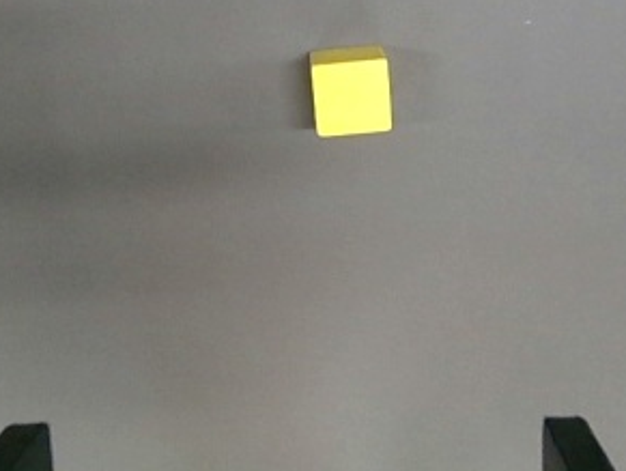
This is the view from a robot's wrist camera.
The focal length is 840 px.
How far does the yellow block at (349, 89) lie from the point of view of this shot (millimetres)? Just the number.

531

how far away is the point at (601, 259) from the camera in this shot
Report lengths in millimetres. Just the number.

634

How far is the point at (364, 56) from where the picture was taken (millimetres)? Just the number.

539

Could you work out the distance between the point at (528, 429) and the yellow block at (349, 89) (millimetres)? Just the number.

339

